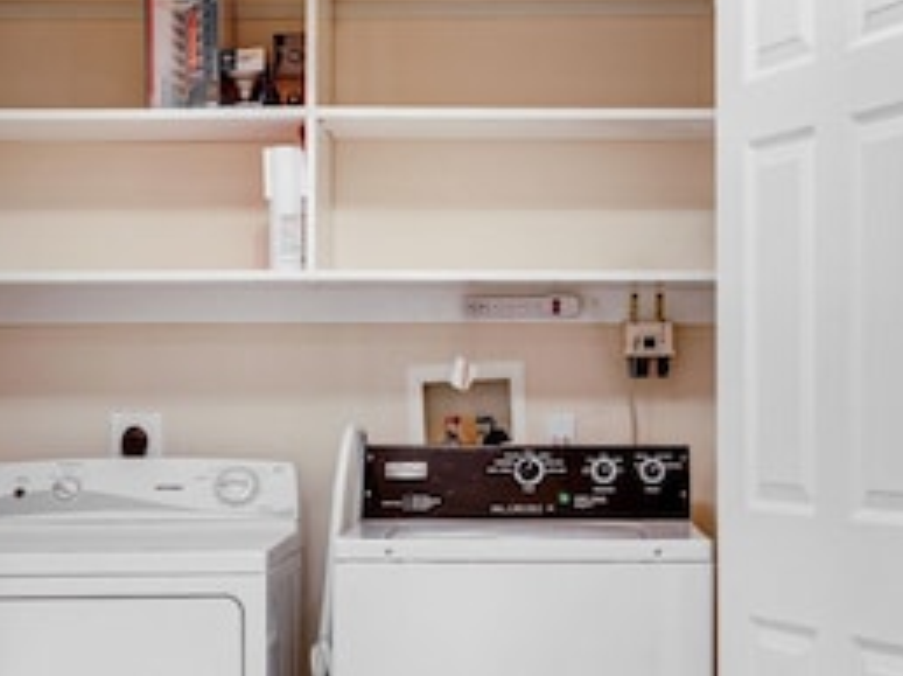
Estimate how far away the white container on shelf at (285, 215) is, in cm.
328.3
